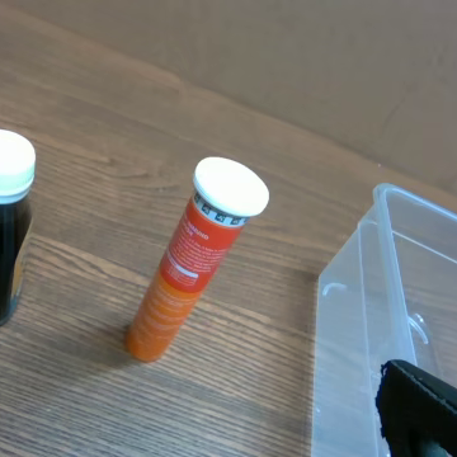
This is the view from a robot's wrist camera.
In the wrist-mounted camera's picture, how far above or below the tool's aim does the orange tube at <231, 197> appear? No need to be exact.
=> Up: 1 cm.
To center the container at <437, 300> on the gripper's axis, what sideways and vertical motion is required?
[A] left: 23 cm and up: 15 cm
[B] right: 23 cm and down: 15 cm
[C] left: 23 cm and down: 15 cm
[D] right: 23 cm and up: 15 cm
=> [B]
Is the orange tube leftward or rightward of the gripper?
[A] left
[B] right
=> [B]
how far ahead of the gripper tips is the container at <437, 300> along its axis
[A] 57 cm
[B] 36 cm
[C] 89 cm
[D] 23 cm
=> [D]
